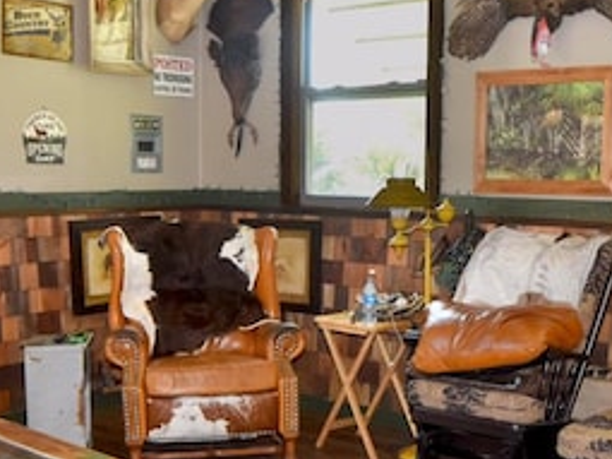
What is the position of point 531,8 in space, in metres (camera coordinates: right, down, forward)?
(0.97, -0.94, 4.52)

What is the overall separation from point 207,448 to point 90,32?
90.2 inches

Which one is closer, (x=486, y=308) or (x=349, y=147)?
(x=486, y=308)

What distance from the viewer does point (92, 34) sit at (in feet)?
17.4

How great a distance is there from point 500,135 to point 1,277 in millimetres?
2425

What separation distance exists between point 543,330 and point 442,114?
1527 mm

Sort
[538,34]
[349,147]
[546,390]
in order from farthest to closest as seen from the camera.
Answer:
1. [349,147]
2. [538,34]
3. [546,390]

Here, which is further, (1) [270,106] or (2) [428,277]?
(1) [270,106]

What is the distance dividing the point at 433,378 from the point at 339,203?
5.53ft

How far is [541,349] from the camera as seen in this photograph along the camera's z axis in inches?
143

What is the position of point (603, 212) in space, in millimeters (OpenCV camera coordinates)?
(1252, -67, 4339)

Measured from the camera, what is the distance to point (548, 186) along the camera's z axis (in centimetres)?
450

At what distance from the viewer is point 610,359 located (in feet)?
14.2

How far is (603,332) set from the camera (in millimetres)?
4332

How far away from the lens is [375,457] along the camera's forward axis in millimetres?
4506

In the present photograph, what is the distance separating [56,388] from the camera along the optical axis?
15.2ft

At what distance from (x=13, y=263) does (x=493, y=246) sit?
7.53 ft

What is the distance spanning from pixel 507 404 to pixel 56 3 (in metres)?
2.99

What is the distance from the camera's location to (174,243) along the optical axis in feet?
15.1

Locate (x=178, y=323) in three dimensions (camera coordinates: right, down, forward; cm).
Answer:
(-55, 40, 441)

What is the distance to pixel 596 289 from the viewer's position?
392cm

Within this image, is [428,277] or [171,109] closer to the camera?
[428,277]

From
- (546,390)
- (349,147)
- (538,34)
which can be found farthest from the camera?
(349,147)
